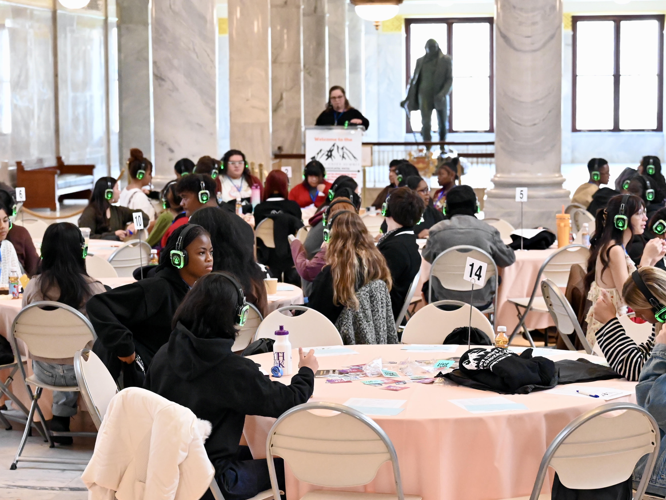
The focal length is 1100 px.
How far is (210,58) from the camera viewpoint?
39.0ft

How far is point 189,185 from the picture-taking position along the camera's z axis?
7326 mm

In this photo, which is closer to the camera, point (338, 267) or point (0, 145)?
point (338, 267)

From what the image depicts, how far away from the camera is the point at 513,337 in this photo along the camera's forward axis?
8.05 metres

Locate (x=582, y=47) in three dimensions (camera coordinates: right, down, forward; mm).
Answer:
(6837, -5525, 30182)

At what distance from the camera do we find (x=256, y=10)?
16.7 meters

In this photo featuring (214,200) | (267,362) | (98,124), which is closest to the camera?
(267,362)

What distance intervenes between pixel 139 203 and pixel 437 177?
171 inches

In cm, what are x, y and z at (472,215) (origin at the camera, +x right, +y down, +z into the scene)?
(99, -25, 779)

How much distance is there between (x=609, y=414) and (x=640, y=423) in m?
0.12

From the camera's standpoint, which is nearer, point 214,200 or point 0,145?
point 214,200

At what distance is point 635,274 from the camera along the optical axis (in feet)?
13.5

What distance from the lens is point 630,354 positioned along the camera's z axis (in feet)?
14.2

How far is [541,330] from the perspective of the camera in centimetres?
891

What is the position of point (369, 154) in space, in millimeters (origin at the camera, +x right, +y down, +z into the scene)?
(474, -1233, 14246)

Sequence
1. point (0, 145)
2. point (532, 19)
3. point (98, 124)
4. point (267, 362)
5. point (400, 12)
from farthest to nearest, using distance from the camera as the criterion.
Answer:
point (400, 12), point (98, 124), point (0, 145), point (532, 19), point (267, 362)

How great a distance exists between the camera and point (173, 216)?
27.8 feet

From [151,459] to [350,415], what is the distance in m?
0.64

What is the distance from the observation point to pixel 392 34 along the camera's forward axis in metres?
29.5

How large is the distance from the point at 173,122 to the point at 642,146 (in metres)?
20.7

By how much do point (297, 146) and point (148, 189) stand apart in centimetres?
910

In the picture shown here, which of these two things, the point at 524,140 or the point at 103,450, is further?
the point at 524,140

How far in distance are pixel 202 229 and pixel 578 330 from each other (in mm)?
1896
